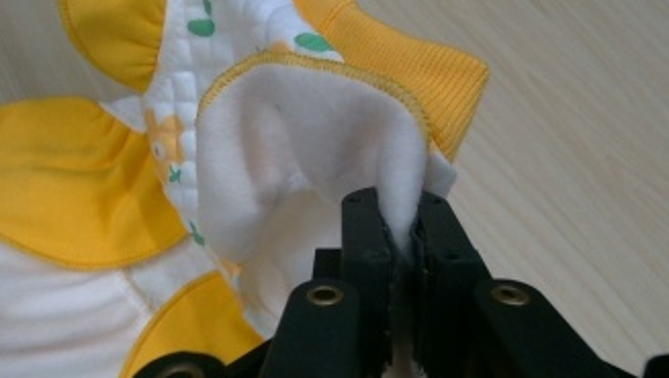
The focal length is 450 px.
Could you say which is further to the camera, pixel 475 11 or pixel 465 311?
pixel 475 11

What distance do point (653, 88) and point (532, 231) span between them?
0.161m

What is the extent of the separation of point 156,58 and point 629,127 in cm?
28.5

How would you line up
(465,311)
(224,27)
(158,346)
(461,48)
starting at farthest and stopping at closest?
(461,48) > (158,346) > (224,27) > (465,311)

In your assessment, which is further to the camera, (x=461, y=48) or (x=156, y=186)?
(x=461, y=48)

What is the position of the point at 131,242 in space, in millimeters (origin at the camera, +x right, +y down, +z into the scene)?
(-92, 24, 205)

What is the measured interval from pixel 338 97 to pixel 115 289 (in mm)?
162

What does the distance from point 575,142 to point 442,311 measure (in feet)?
0.801

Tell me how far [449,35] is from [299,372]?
0.945ft

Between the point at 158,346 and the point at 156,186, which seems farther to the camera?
the point at 156,186

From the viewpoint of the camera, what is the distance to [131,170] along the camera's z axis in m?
0.219

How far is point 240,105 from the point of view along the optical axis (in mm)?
103

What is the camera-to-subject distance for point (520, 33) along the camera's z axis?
0.310 meters

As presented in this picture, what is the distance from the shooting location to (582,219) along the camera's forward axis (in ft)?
0.814

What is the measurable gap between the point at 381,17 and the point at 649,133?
0.635 feet

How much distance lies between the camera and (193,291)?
198 mm

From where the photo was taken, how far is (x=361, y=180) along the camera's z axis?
10.2cm

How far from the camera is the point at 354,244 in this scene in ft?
0.259

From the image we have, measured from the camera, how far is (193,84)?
169 mm

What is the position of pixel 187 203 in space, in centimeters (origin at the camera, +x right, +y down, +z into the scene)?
(-5.6, 0.6, 17.3)

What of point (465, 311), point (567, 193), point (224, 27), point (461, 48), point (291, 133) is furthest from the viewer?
point (461, 48)

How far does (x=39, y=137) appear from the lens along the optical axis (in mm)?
223

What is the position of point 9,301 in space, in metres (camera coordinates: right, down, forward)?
(-0.141, 0.049, 0.197)
